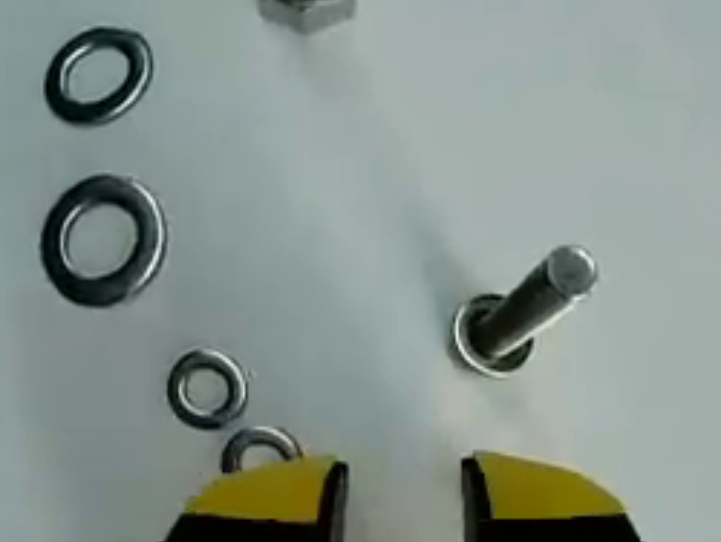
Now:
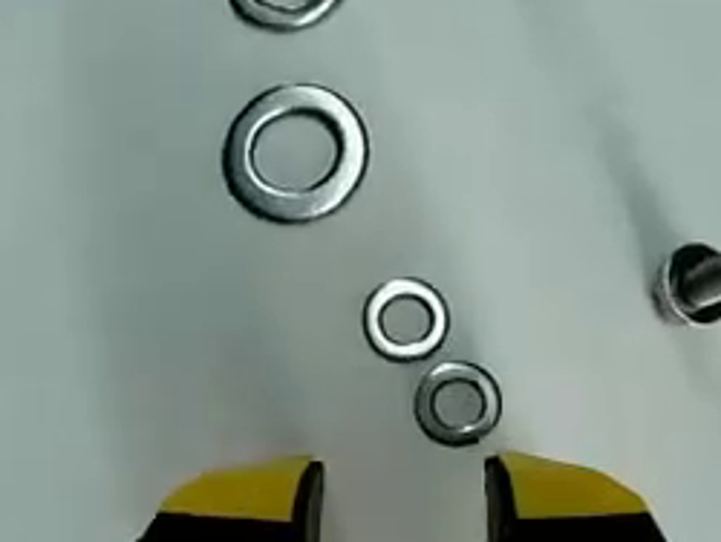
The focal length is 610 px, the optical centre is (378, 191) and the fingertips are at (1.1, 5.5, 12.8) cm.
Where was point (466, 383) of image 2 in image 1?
[267, 444]
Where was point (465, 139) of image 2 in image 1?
[257, 214]
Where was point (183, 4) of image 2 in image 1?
[9, 103]
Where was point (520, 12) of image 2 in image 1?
[314, 83]
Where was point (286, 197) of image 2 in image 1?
[96, 281]
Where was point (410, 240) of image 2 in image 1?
[208, 314]
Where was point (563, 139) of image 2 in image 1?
[353, 205]
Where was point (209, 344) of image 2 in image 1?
[39, 419]
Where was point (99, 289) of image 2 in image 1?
out of view
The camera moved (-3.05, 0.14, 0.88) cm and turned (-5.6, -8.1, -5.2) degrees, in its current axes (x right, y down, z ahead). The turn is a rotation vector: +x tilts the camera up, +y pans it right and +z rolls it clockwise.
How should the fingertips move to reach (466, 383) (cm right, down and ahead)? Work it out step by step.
Same point in image 1: (267, 444)
Lens distortion: too large to triangulate
Depth ~ 13.0 cm
Right of the camera ~ 2.0 cm
Down from the camera ~ 4.3 cm
Offset = (right, down, depth) - fingertips = (2.0, 4.3, 13.0) - (1.1, 5.5, 12.8) = (0.9, -1.2, 0.2) cm
Between the fingers? maybe
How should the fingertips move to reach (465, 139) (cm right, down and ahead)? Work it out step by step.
Same point in image 1: (257, 214)
Lens distortion: small
Corrected for the turn = (257, 214) rotated by (5.6, 8.1, 5.2) degrees = (346, 147)
Parallax in x = 346 - 465 = -119 px
Pixels from centre = 346 - 378 = -32 px
Depth = (focal length * move right - pixels from centre * move ahead) / parallax = (610 * (-3.05) - (-32) * 0.88) / (-119) = (-1860.5 - (-28.16)) / (-119) = -1832.34 / (-119) = 15.4 cm
Right of the camera = (x - centre x) * depth / focal length = (465 - 378) * 15.4 / 610 = 2.2 cm
Down from the camera = (y - centre y) * depth / focal length = (139 - 191) * 15.4 / 610 = -1.3 cm
Offset = (right, down, depth) - fingertips = (2.2, -1.3, 15.4) - (1.1, 5.5, 12.8) = (1.1, -6.8, 2.6) cm
Between the fingers? no
